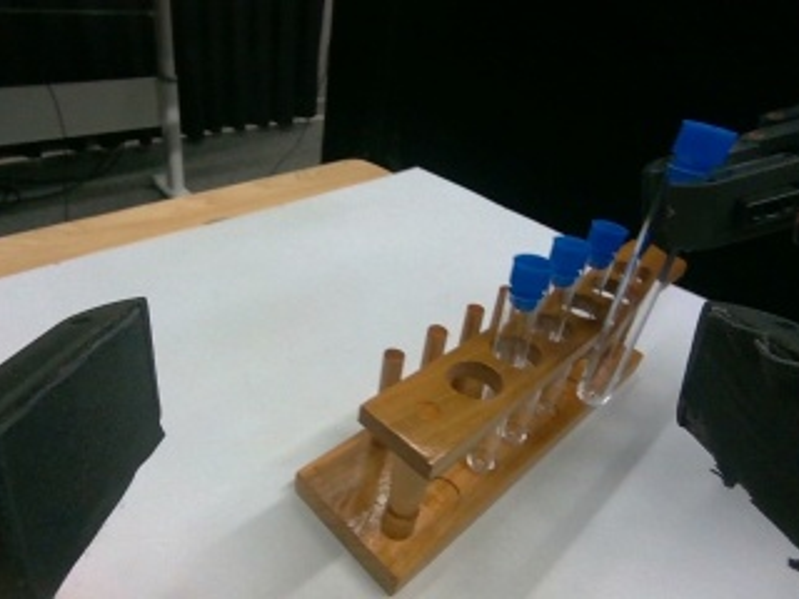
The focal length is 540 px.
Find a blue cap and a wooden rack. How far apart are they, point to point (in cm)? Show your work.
Blue cap: at (702, 143), depth ≈ 17.6 cm
Wooden rack: at (395, 492), depth ≈ 22.0 cm
Gap in the image plane ≈ 16.2 cm
Depth gap = 22.0 − 17.6 = 4.4 cm
Distance = √(gap in the image plane² + depth gap²) = √(16.2² + 4.4²) = 16.8 cm
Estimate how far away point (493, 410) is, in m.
0.202
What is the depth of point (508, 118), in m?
1.138
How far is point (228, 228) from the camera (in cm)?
47.0
